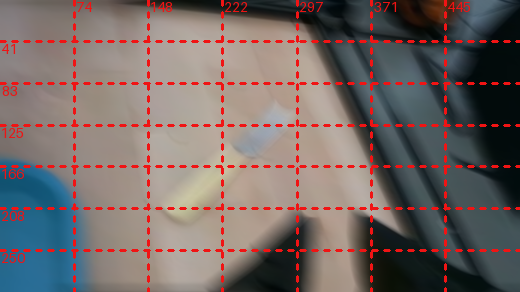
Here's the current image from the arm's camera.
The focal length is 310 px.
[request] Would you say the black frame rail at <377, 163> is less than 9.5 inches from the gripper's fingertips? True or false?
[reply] False
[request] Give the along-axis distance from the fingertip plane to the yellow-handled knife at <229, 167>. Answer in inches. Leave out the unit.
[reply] 9.7
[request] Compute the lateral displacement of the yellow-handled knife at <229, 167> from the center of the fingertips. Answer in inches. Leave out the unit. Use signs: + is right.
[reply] -3.8
